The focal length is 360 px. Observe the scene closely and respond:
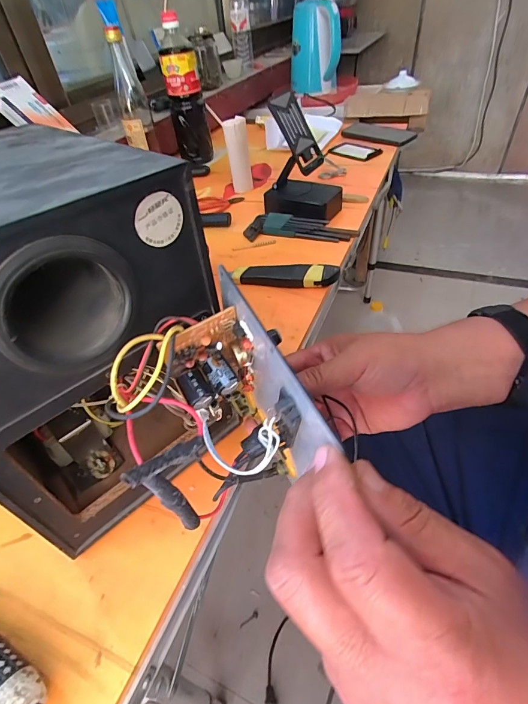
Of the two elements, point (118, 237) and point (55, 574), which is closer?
point (118, 237)

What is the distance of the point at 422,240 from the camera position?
149.0 centimetres

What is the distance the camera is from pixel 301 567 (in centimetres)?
13.0

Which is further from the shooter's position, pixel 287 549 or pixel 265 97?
pixel 265 97

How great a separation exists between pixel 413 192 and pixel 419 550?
194.2 cm

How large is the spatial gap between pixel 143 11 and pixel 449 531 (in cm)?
145.8

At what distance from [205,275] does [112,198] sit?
0.235ft

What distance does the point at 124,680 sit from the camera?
20.8 cm

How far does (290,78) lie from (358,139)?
2.049ft

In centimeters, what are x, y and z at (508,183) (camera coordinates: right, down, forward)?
(114.2, -79.0, 173.4)

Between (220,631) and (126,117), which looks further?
(126,117)

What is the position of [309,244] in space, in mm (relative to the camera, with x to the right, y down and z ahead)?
(71, -168, 571)

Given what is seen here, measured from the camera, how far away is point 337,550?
12.2 cm

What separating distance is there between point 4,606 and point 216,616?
0.541 metres

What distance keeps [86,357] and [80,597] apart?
0.172 meters

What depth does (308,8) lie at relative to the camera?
1.063 metres

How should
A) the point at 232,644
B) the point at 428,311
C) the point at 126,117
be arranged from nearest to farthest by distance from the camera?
the point at 232,644
the point at 126,117
the point at 428,311

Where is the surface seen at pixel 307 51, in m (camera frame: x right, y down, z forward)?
(0.139, -0.964, 1.184)

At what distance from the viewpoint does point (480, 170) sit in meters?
1.855

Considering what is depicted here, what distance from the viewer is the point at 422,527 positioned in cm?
14.5

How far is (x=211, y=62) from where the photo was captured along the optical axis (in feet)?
3.407

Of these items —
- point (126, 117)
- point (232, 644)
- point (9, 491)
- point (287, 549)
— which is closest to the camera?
point (287, 549)

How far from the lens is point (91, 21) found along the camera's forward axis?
901 millimetres
